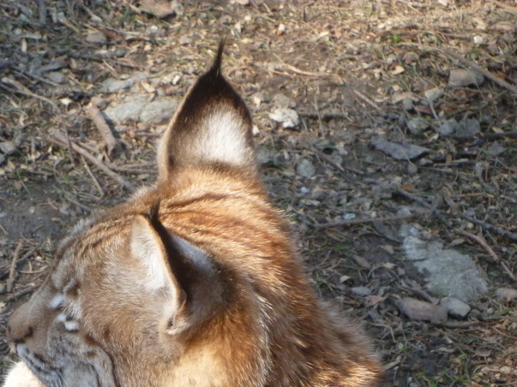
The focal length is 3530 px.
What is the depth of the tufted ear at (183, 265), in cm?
310.0
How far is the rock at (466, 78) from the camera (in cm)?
403.2
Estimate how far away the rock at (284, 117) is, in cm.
374.4
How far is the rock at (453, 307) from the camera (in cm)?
352.8
